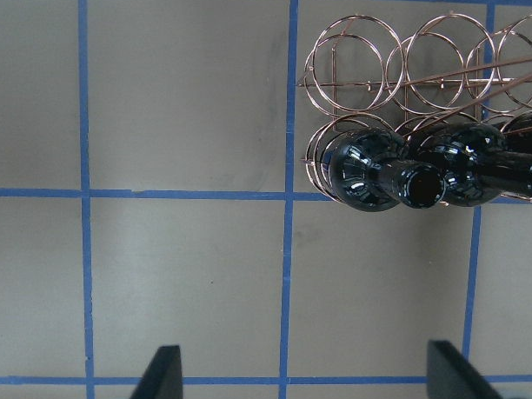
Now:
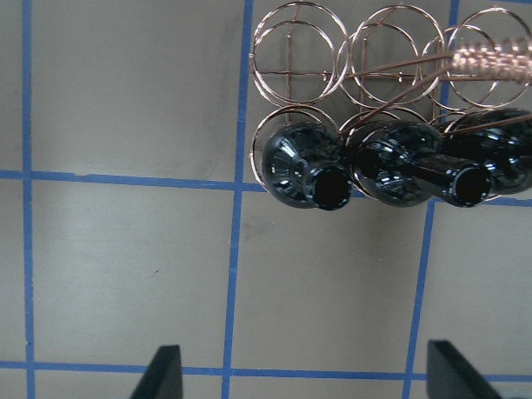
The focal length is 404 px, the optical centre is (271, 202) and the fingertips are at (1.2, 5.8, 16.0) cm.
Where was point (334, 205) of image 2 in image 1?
[428, 204]
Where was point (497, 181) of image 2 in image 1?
out of view
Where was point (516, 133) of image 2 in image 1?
out of view
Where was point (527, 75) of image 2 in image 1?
out of view
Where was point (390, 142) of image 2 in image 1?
[454, 144]
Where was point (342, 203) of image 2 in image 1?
[434, 202]
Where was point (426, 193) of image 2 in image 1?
[496, 191]
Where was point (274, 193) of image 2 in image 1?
[344, 197]
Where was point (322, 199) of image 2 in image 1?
[416, 198]
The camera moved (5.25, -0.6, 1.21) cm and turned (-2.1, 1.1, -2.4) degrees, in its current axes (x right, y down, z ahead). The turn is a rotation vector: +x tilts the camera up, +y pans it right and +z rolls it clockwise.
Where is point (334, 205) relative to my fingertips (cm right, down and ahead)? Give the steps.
Match in image 1: (428, 204)
Lens distortion: small
Without the rotation = (428, 204) rotated by (2.1, -1.1, 2.4) degrees = (419, 196)
Parallax in x = 419 − 334 = 85 px
Pixels from centre = 419 − 271 = 148 px
Depth = (focal length × move right − pixels from centre × move ahead) / parallax = (404 × 5.25 − 148 × 1.21) / 85 = (2121 − 179.08) / 85 = 1941.92 / 85 = 22.8 cm
Right of the camera = (x − centre x) × depth / focal length = (334 − 271) × 22.8 / 404 = 3.6 cm
Down from the camera = (y − centre y) × depth / focal length = (205 − 202) × 22.8 / 404 = 0.2 cm
From the fingertips = (right, down, depth) − fingertips = (3.6, 0.2, 22.8) − (1.2, 5.8, 16.0) = (2.4, -5.6, 6.8) cm
Between the fingers? no
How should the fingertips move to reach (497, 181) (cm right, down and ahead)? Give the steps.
Match in image 1: out of view, so can't triangulate
Estimated depth ≈ 33.2 cm
Right of the camera = (x − centre x) × depth / focal length = (497 − 271) × 33.2 / 404 = 18.6 cm
Down from the camera = (y − centre y) × depth / focal length = (181 − 202) × 33.2 / 404 = -1.7 cm
From the fingertips = (right, down, depth) − fingertips = (18.6, -1.7, 33.2) − (1.2, 5.8, 16.0) = (17.4, -7.5, 17.2) cm
Between the fingers? no
